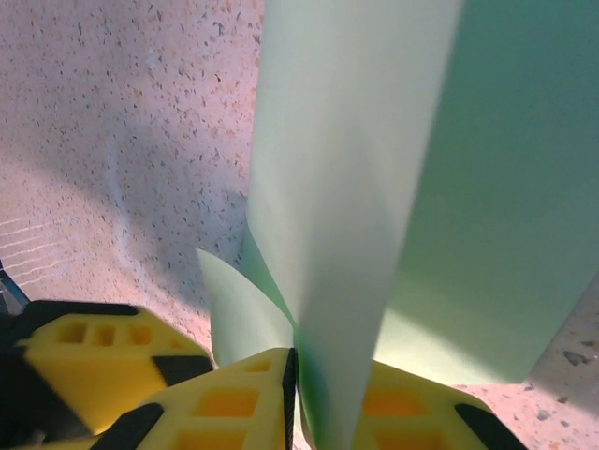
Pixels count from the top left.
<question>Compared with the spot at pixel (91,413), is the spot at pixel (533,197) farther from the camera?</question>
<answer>no</answer>
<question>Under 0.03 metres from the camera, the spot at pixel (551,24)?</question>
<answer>no</answer>
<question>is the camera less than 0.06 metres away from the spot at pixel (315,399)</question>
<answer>no</answer>
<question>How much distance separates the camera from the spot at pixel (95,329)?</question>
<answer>approximately 0.14 metres</answer>
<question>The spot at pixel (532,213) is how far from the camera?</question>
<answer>approximately 0.08 metres</answer>
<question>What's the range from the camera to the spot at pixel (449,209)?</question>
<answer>approximately 0.09 metres</answer>
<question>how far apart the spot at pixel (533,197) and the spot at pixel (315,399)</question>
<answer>approximately 0.06 metres</answer>
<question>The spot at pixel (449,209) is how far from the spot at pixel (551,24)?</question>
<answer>approximately 0.04 metres</answer>
